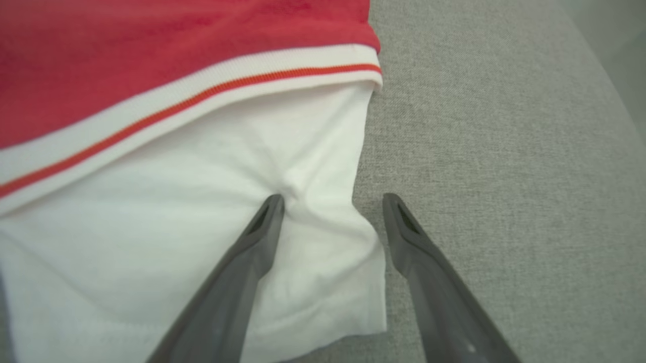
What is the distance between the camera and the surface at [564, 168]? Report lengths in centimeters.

About 13.7 centimeters.

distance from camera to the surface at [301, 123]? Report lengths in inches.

Close to 3.9 inches.

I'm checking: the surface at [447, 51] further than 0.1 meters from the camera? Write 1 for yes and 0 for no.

1

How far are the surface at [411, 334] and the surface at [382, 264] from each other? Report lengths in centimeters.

Approximately 2.7 centimeters.

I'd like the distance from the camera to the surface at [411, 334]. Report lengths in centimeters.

Maybe 9.1 centimeters.

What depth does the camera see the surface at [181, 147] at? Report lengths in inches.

I'd estimate 3.4 inches.

